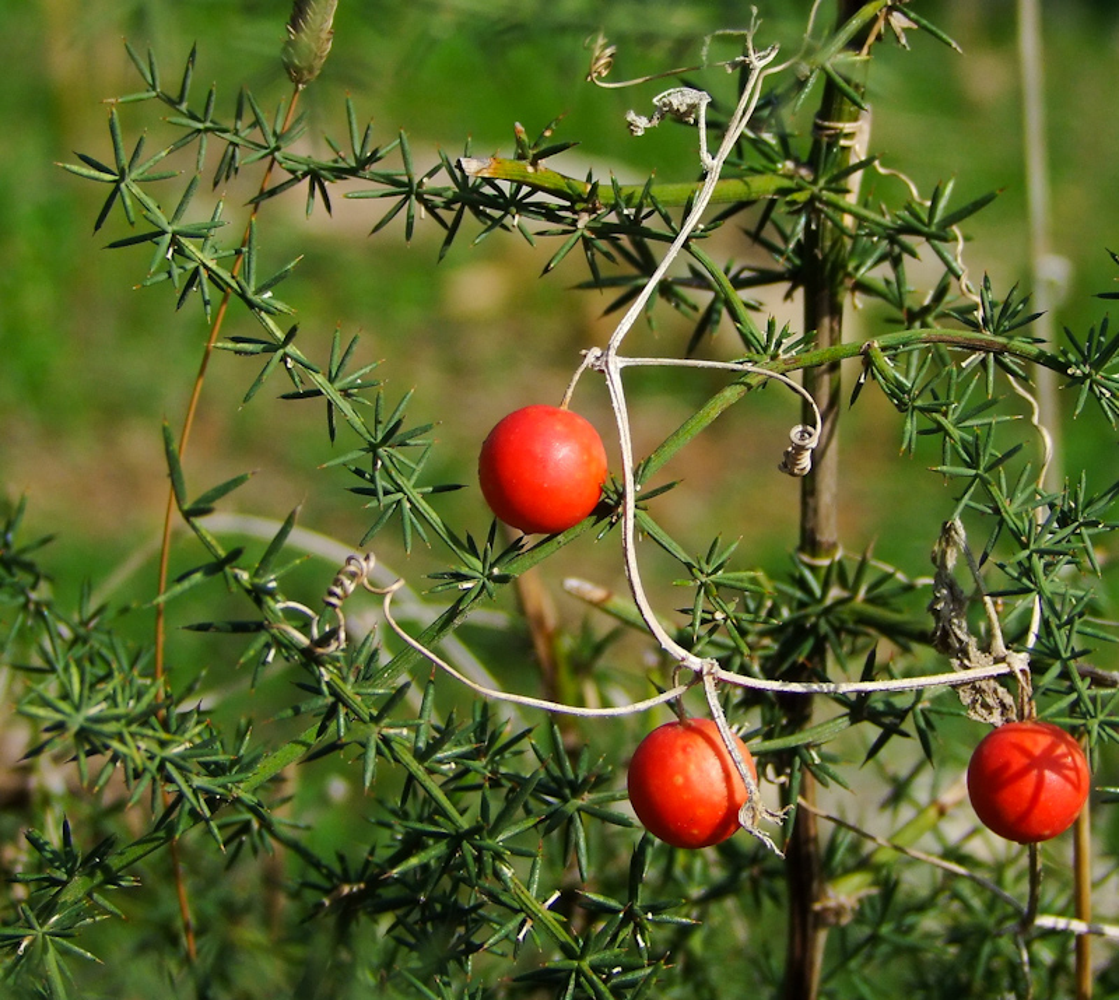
Along the camera's viewing axis, the round red fruit located at <542, 469> is 13.4 cm out.
The green branch located at <621, 190> and the dried white tendril located at <679, 112> sit about 0.8 cm from each other.
From the viewpoint of this photo, pixel <996, 803> is 13.6 cm away.
Looking through the camera, the dried white tendril located at <679, 112> is about 14.4 cm away.
Depth comparison of pixel <583, 673> and pixel <653, 266>: the farther is pixel <583, 673>.
The distance from the camera to the green branch located at <621, 190> is 14.7 cm.
Along the camera's viewing axis, the brown twig located at <168, 526> is 15.2 cm out.
The vector from the round red fruit located at <542, 469> to the brown twig located at <168, 526> has a length of 3.6 cm.
